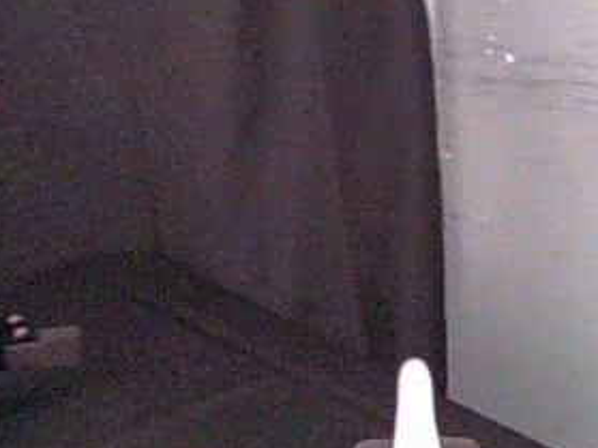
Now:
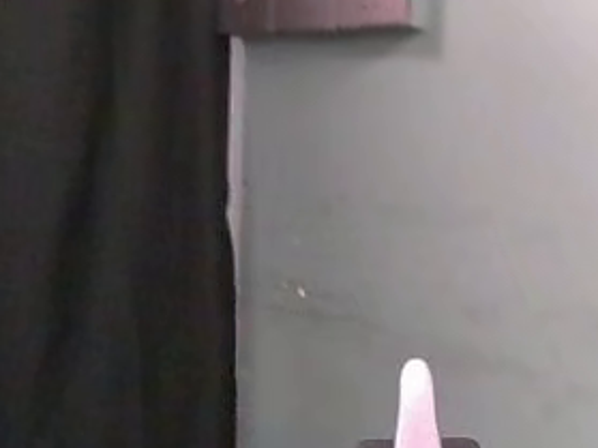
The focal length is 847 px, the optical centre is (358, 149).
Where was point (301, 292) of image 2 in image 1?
[509, 58]
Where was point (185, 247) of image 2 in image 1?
[374, 16]
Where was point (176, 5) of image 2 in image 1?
out of view
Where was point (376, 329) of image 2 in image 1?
out of view
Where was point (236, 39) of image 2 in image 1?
out of view
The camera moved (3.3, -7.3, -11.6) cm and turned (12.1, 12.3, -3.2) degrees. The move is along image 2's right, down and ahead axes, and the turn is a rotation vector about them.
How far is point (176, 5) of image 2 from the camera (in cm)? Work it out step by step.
Match in image 1: out of view, so can't triangulate
Depth by eye ≈ 98.5 cm
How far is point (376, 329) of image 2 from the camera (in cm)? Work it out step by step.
Match in image 1: out of view, so can't triangulate
Depth by eye ≈ 92.0 cm
